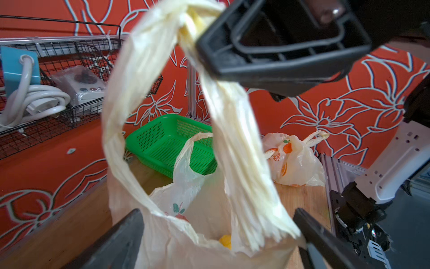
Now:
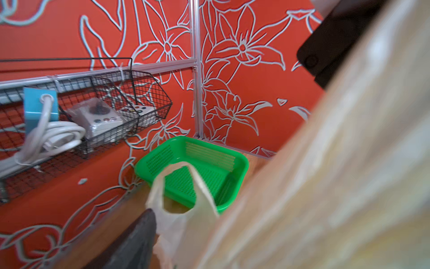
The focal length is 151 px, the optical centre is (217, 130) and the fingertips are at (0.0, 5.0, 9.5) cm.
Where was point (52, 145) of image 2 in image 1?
[36, 109]
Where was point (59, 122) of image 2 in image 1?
[41, 86]
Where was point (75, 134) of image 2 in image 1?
[59, 100]
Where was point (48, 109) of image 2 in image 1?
[29, 70]
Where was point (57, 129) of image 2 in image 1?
[40, 93]
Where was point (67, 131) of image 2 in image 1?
[50, 95]
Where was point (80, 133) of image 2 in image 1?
[65, 100]
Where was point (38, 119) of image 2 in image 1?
[19, 81]
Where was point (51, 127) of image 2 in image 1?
[33, 90]
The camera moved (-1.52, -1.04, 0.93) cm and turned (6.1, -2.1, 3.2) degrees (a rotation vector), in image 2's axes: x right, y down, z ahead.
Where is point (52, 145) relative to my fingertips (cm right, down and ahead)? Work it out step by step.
Same point in image 1: (36, 109)
Lens distortion: small, but non-square pixels can throw off triangulation
Estimated depth: about 21.1 cm
Right of the camera = (x - centre x) * depth / focal length = (52 - 217) * 21.1 / 151 = -23.1 cm
Down from the camera = (y - centre y) * depth / focal length = (145 - 130) * 21.1 / 151 = 2.1 cm
Offset = (right, down, depth) - fingertips = (-23.1, 2.1, 21.1) - (0.0, 5.0, 9.5) = (-23.1, -2.9, 11.6) cm
If I closed now, would that point be between the fingertips? no
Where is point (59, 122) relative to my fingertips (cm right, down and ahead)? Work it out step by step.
Same point in image 1: (41, 86)
Lens distortion: small
Without the rotation = (41, 86) rotated by (-6.1, 2.1, -3.2) degrees = (55, 113)
Disparity in y = 113 - 122 = -9 px, too small to triangulate
Estimated depth: about 21.1 cm
Right of the camera: about -22.3 cm
Down from the camera: about -0.9 cm
Offset = (right, down, depth) - fingertips = (-22.3, -0.9, 21.1) - (0.0, 5.0, 9.5) = (-22.3, -5.9, 11.6) cm
If I closed now, would that point be between the fingertips? no
